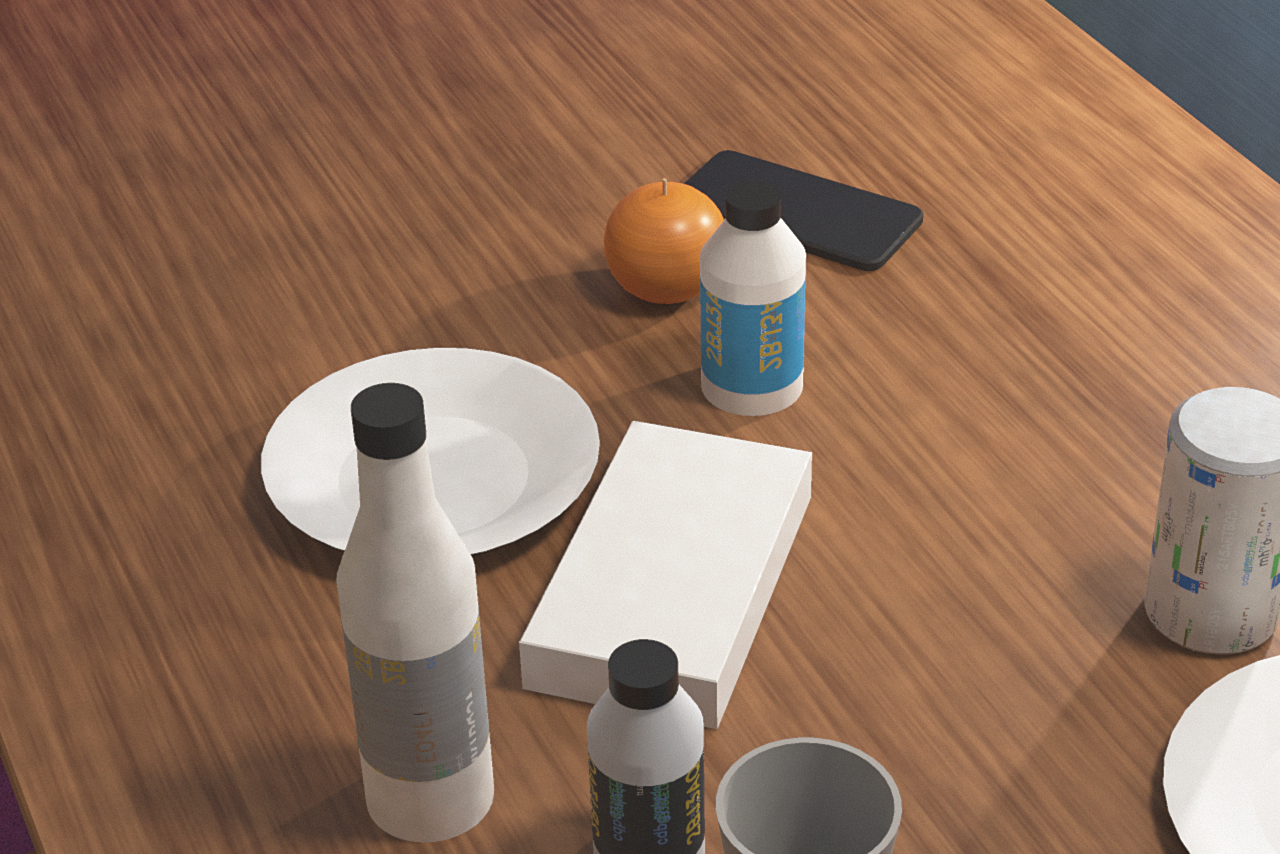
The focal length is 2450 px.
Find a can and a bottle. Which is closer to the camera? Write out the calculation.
Can: pixel (1218, 524), depth ≈ 115.3 cm
Bottle: pixel (752, 305), depth ≈ 132.0 cm
Depths: 115.3 < 132.0
Closer: can
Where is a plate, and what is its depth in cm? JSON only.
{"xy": [477, 441], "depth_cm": 134.8}
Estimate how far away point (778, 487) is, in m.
1.266
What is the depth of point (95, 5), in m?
1.760
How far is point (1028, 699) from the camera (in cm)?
118.7
